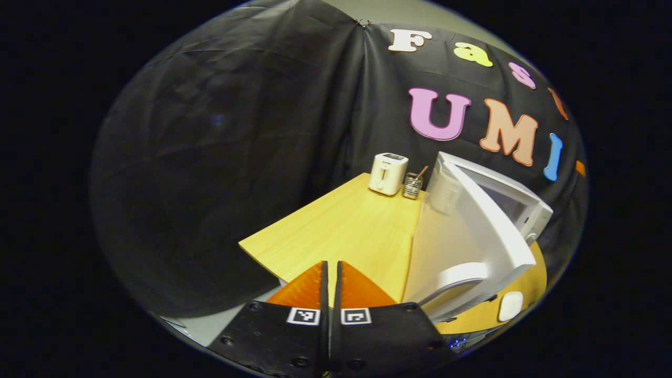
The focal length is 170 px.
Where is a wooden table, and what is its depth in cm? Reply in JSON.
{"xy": [341, 231], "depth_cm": 41.1}
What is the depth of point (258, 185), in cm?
53.3
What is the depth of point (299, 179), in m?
0.670
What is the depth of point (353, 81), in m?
0.667
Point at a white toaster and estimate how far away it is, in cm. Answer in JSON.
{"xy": [387, 173], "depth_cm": 60.4}
